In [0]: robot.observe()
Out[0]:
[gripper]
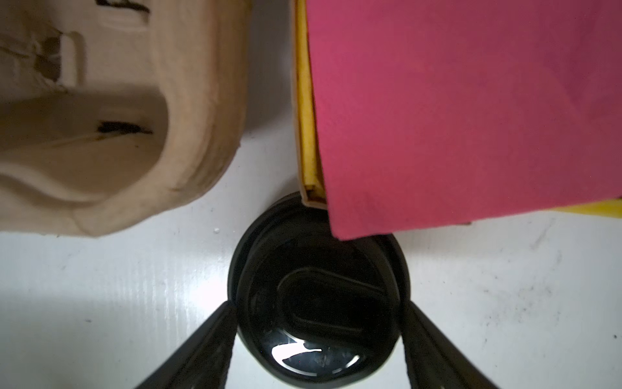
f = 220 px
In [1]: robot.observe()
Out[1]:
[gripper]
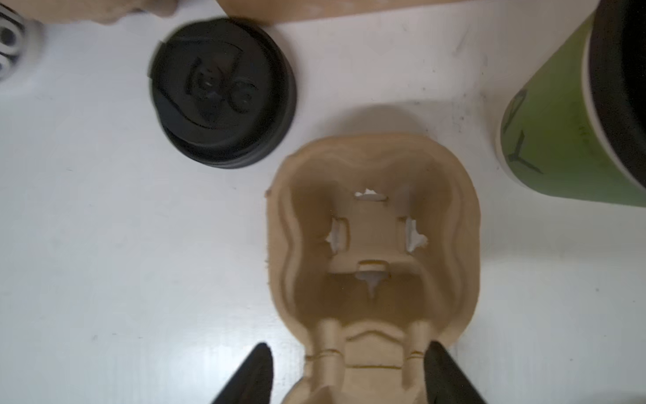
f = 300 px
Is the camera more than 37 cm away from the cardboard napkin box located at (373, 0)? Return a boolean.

False

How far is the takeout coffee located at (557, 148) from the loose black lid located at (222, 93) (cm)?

About 17.2 cm.

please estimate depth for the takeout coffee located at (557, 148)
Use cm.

About 11.2 cm.

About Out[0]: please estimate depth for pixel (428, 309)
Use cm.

About 13.9 cm.

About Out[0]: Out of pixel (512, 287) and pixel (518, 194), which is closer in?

Pixel (518, 194).

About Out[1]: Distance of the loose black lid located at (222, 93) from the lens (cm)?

About 17.8 cm.

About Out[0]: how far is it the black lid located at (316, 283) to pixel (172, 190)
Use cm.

About 6.5 cm.

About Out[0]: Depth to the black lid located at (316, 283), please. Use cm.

About 9.4 cm.

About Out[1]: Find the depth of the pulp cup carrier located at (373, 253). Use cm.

About 18.9 cm.

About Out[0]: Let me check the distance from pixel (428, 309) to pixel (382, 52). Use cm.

About 14.1 cm.

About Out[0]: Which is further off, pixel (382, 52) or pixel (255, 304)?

Pixel (255, 304).

